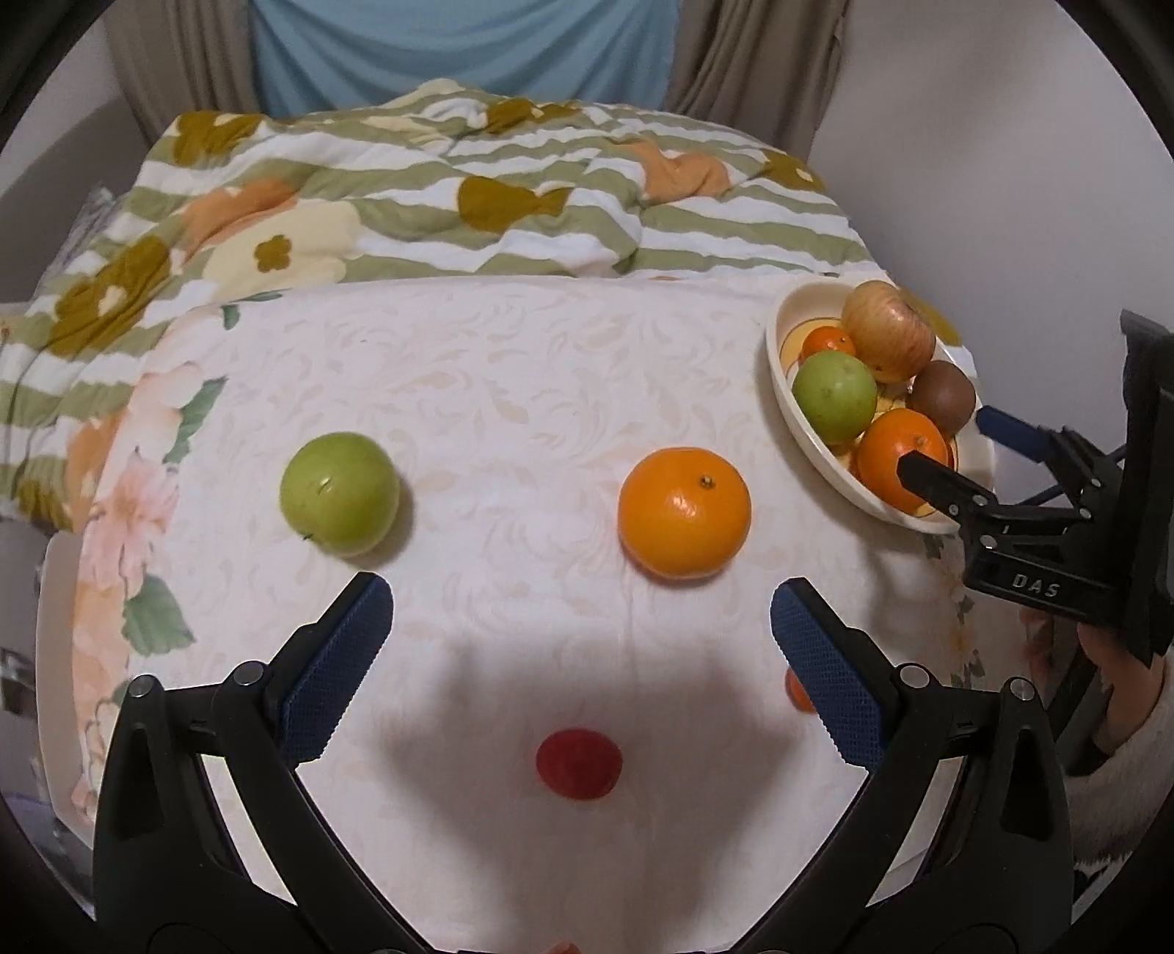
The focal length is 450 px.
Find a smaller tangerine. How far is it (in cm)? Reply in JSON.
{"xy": [825, 339], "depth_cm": 24.6}
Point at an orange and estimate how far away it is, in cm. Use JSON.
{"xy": [682, 518], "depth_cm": 17.0}
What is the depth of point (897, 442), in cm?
20.2
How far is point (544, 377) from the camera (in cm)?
25.0
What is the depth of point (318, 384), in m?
0.234
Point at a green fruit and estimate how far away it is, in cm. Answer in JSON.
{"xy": [340, 485], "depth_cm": 16.0}
